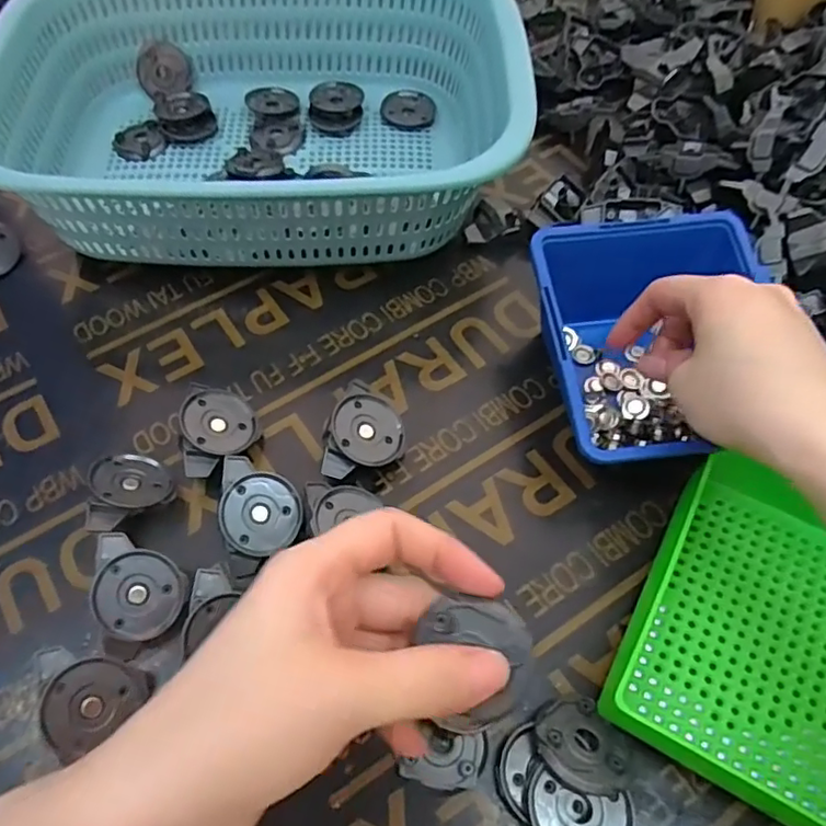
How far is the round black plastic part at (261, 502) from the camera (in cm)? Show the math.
Edges: (246, 460), (246, 557)
True size ~ 5.0 cm
Apparent size = 557 - 460 = 97 px
Focal length ~ 630 px
Distance = focal length * true size / apparent size = 630 * 5.0 / 97 = 32.5 cm
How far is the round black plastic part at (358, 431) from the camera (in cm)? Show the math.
Edges: (352, 382), (352, 472)
True size ~ 5.1 cm
Apparent size = 472 - 382 = 90 px
Distance = focal length * true size / apparent size = 630 * 5.1 / 90 = 35.7 cm
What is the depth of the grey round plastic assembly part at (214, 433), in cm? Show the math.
Edges: (203, 388), (203, 479)
True size ~ 5.2 cm
Apparent size = 479 - 388 = 91 px
Distance = focal length * true size / apparent size = 630 * 5.2 / 91 = 36.0 cm
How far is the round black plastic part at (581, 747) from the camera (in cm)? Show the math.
Edges: (544, 705), (618, 793)
True size ~ 5.0 cm
Apparent size = sqrt((618 - 544)**2 + (793 - 705)**2) = 115 px
Distance = focal length * true size / apparent size = 630 * 5.0 / 115 = 27.4 cm
